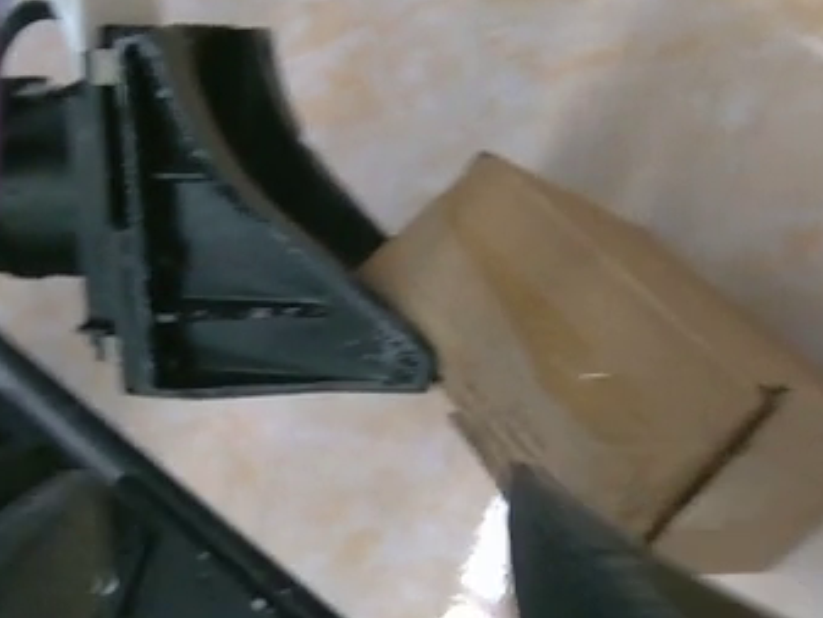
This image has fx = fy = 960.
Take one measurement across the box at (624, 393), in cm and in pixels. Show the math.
True size ≈ 15.2 cm
Edge pixels: (409, 227), (807, 534)
Apparent size = √((807 − 409)² + (534 − 227)²) = 503 px
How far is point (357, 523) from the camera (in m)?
0.418
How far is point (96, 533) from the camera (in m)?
0.140
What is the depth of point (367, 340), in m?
0.265
